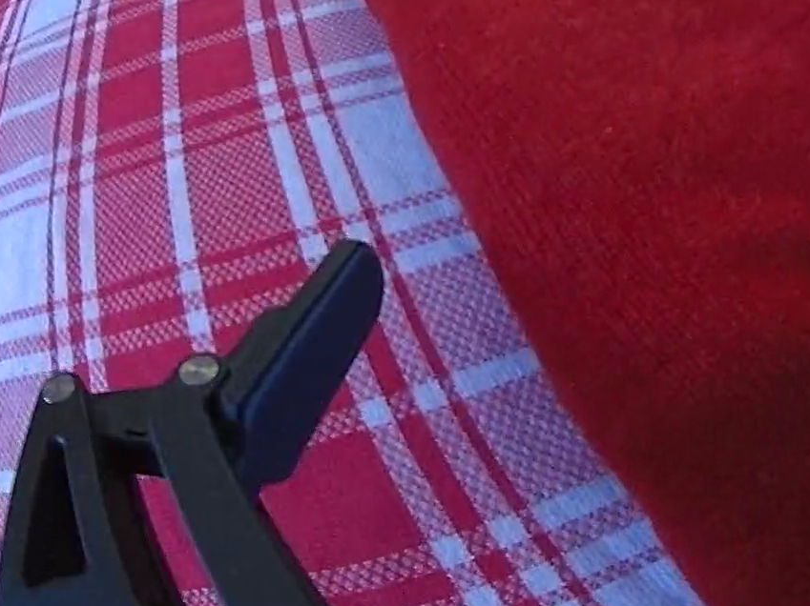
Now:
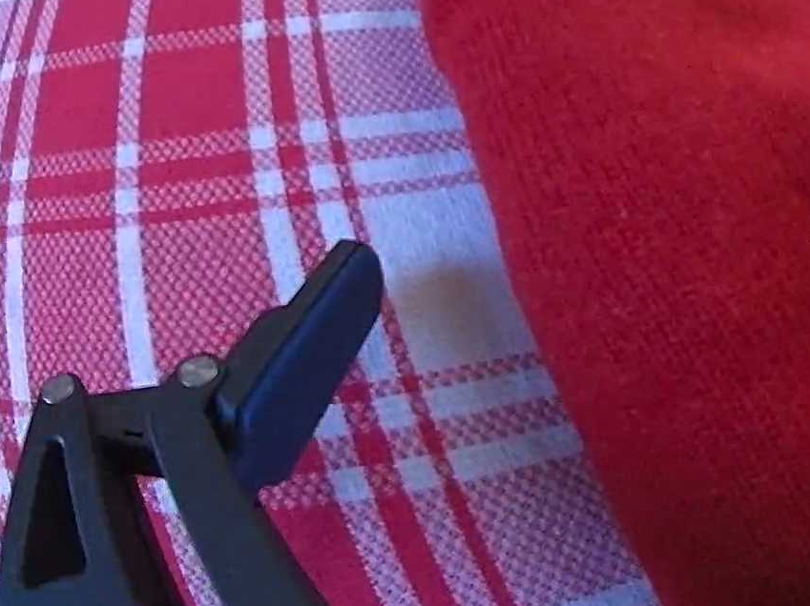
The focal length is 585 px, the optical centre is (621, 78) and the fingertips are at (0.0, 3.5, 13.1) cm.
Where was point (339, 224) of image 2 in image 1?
[326, 135]
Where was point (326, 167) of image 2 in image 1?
[312, 96]
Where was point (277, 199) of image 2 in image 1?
[280, 120]
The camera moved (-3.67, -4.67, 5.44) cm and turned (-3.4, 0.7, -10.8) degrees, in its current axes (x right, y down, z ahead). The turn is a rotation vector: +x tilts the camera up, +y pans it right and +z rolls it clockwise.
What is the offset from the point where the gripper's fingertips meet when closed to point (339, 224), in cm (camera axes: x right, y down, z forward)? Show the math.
Same point in image 1: (326, 135)
Lens distortion: too large to triangulate
Depth ~ 11.6 cm
Right of the camera ~ -6.3 cm
Down from the camera ~ 3.2 cm
From the fingertips = (right, down, depth) - fingertips = (-6.3, 3.2, 11.6) - (0.0, 3.5, 13.1) = (-6.3, -0.3, -1.5) cm
Between the fingers? no
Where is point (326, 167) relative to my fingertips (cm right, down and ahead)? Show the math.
Same point in image 1: (312, 96)
Lens distortion: too large to triangulate
Depth ~ 12.4 cm
Right of the camera ~ -6.9 cm
Down from the camera ~ 2.1 cm
From the fingertips = (right, down, depth) - fingertips = (-6.9, 2.1, 12.4) - (0.0, 3.5, 13.1) = (-6.9, -1.4, -0.7) cm
Between the fingers? no
